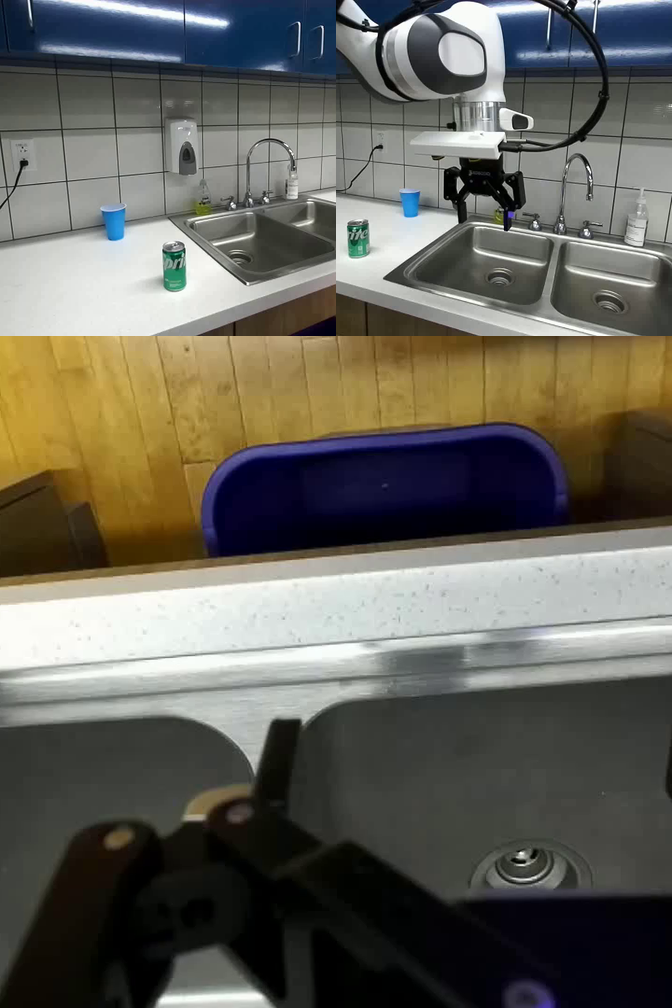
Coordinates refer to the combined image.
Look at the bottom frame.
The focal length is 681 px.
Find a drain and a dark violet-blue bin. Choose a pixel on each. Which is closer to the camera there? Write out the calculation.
Drain: at (526, 864), depth ≈ 62.6 cm
Dark violet-blue bin: at (370, 440), depth ≈ 70.9 cm
Compare the depths: 62.6 < 70.9
Answer: drain
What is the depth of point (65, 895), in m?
0.094
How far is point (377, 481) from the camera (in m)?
1.029
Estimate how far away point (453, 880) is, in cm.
63.6
